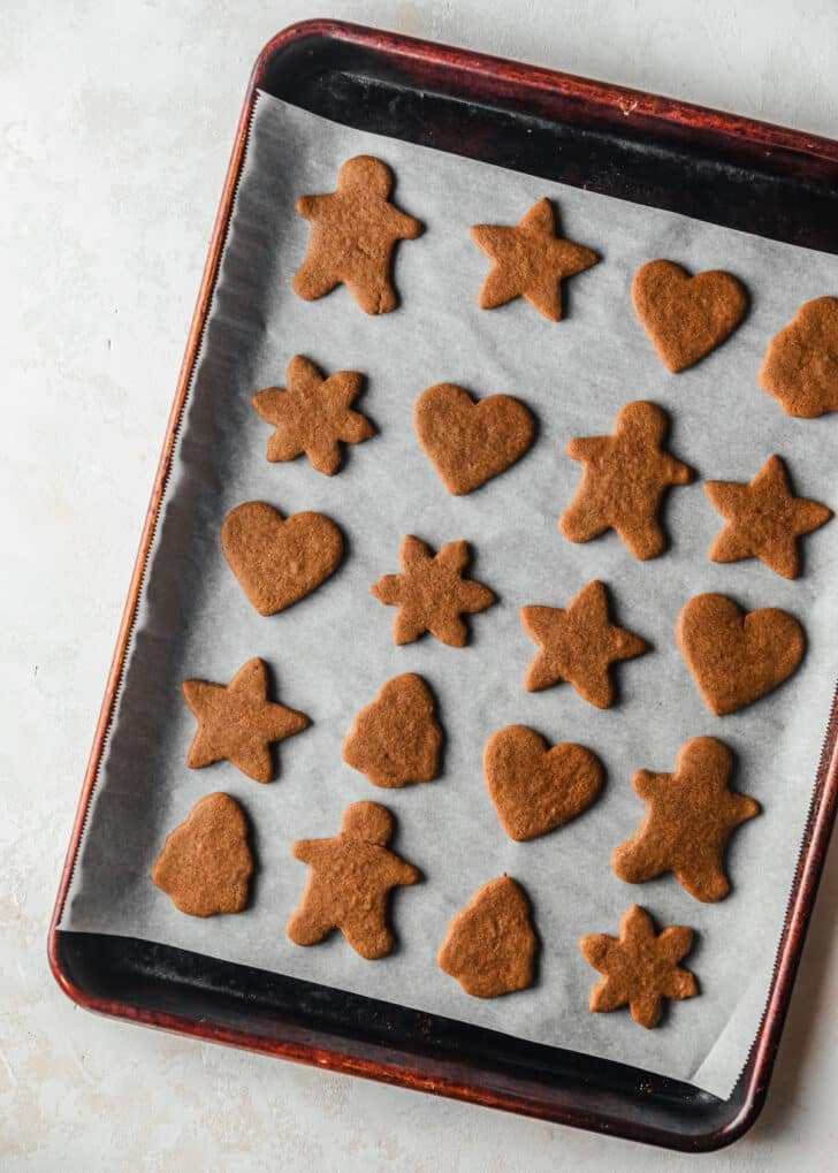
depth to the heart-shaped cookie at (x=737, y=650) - 0.693 meters
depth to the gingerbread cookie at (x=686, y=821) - 0.692 meters
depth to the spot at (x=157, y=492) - 0.692 meters
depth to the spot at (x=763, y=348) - 0.699 meters
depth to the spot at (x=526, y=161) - 0.702 meters
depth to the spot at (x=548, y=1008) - 0.696 meters
